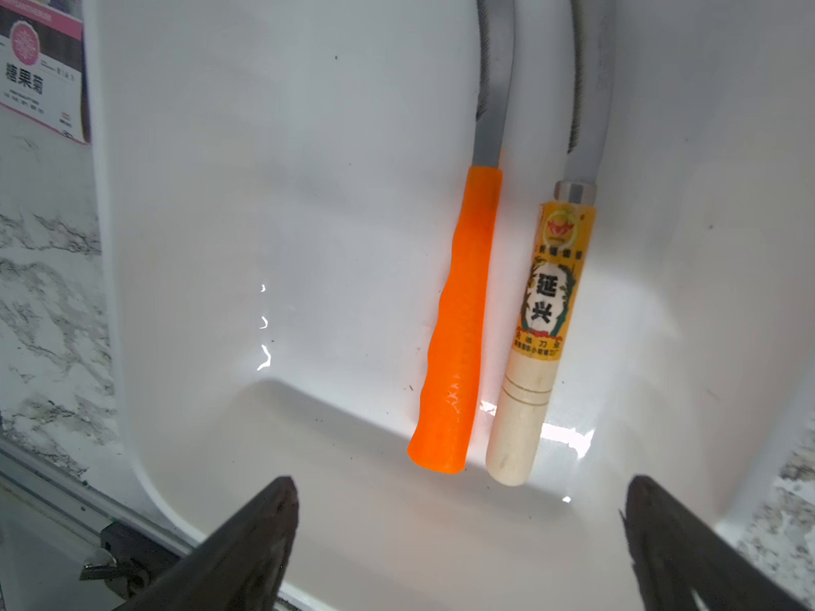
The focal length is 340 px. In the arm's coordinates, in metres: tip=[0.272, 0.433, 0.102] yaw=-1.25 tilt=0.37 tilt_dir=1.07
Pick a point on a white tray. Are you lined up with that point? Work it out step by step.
White tray: pixel (285, 119)
Going straight down, the gripper lands at: (497, 374)
Gap right in the image: about -0.112 m
Gap up in the image: about 0.120 m
Image right, in the arm's axes = (cos(yaw), sin(yaw)) = (cos(-1.25), sin(-1.25)) = (0.315, -0.949)
Image up, in the arm's axes = (-sin(yaw), cos(yaw)) = (0.949, 0.315)
Move = gap right * image right + gap up * image up = -0.112 * (0.315, -0.949) + 0.120 * (0.949, 0.315) = (0.079, 0.144) m
New position = tip + move = (0.272, 0.433) + (0.079, 0.144) = (0.351, 0.577) m
Length of the move = sqrt(0.079^2 + 0.144^2) = 0.164 m
Lined up (within 0.02 m)? 0.164 >= 0.02, so no
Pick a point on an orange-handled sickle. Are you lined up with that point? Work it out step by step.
Orange-handled sickle: pixel (448, 395)
Going straight down, the gripper lands at: (497, 374)
Gap right in the image: about -0.022 m
Gap up in the image: about -0.007 m
Image right, in the arm's axes = (cos(yaw), sin(yaw)) = (cos(-1.25), sin(-1.25)) = (0.315, -0.949)
Image up, in the arm's axes = (-sin(yaw), cos(yaw)) = (0.949, 0.315)
Move = gap right * image right + gap up * image up = -0.022 * (0.315, -0.949) + (-0.007) * (0.949, 0.315) = (-0.014, 0.019) m
New position = tip + move = (0.272, 0.433) + (-0.014, 0.019) = (0.258, 0.452) m
Length of the move = sqrt((-0.014)^2 + 0.019^2) = 0.024 m
Lined up (within 0.02 m)? 0.024 >= 0.02, so no
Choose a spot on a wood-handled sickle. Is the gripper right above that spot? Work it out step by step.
Wood-handled sickle: pixel (567, 215)
Going straight down, the gripper lands at: (497, 374)
Gap right in the image: about 0.029 m
Gap up in the image: about 0.075 m
Image right, in the arm's axes = (cos(yaw), sin(yaw)) = (cos(-1.25), sin(-1.25)) = (0.315, -0.949)
Image up, in the arm's axes = (-sin(yaw), cos(yaw)) = (0.949, 0.315)
Move = gap right * image right + gap up * image up = 0.029 * (0.315, -0.949) + 0.075 * (0.949, 0.315) = (0.080, -0.004) m
New position = tip + move = (0.272, 0.433) + (0.080, -0.004) = (0.352, 0.429) m
Length of the move = sqrt(0.080^2 + (-0.004)^2) = 0.080 m
Lined up (within 0.02 m)? 0.080 >= 0.02, so no
